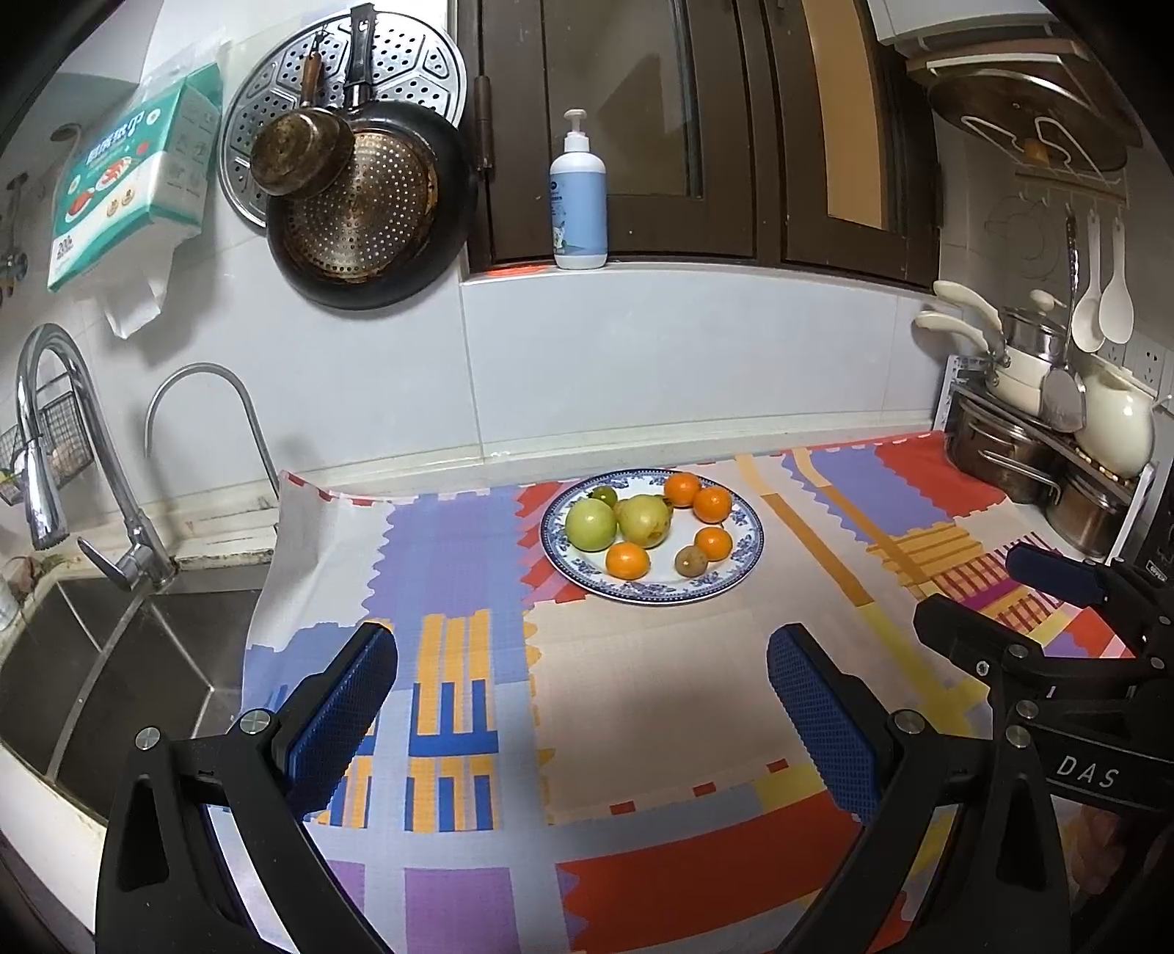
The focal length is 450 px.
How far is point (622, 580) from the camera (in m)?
0.378
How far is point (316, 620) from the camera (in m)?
0.355
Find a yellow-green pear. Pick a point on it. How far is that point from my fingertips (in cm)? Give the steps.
Where the fingertips would meet: at (581, 616), depth ≈ 13.1 cm
Yellow-green pear: at (644, 519), depth ≈ 40.5 cm
Forward = object depth - fingertip depth = 40.5 - 13.1 = 27.4 cm
Right of the fingertips ≈ 5.7 cm
Down from the fingertips ≈ -1.6 cm
Distance = √(forward² + right² + down²) = √(27.4² + 5.7² + (-1.6)²) = 28.0 cm
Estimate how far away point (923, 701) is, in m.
0.241
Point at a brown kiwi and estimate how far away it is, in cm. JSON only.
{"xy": [690, 560], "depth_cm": 37.8}
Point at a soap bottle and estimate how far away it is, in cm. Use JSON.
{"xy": [578, 199], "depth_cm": 39.1}
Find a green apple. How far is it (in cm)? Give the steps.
Pixel: (591, 523)
Opposite edges: (588, 552), (592, 498)
Apparent size = √((592 - 588)² + (552 - 498)²) = 54 px
Real size ≈ 5.0 cm
Depth = focal length · real size / apparent size = 450 · 5.0 / 54 = 41.7 cm
